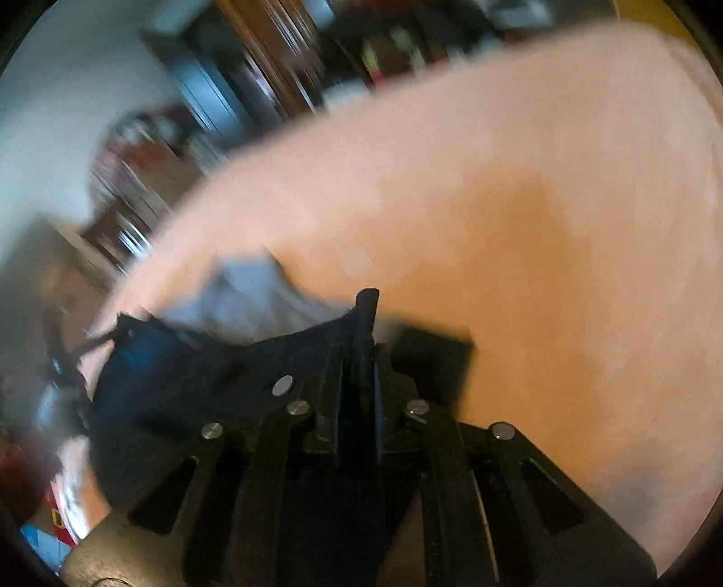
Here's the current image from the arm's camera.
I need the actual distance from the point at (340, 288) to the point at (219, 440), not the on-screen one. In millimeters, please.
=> 190mm.
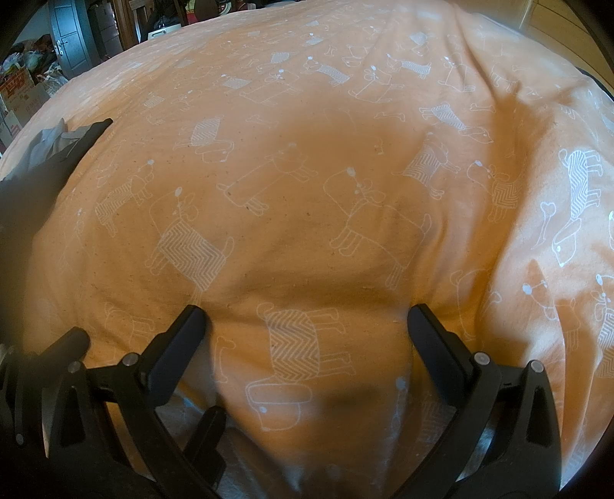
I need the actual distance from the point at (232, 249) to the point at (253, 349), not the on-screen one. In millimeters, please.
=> 49mm.
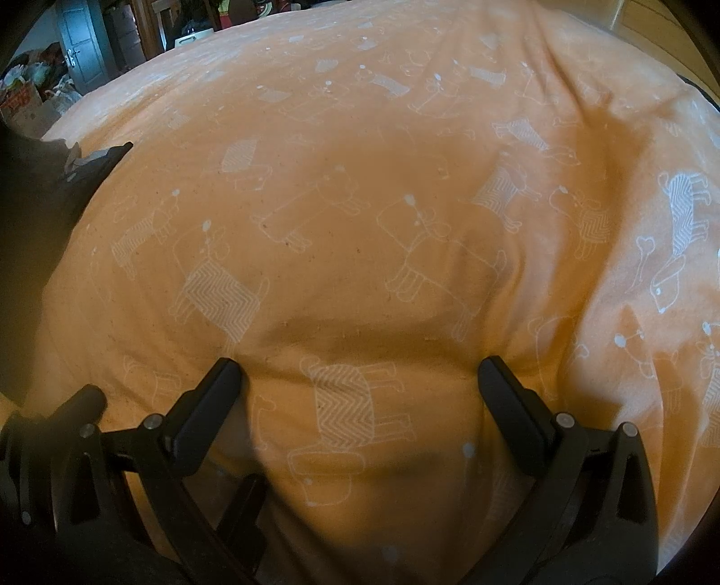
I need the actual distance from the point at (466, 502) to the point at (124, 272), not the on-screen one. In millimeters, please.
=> 202mm.
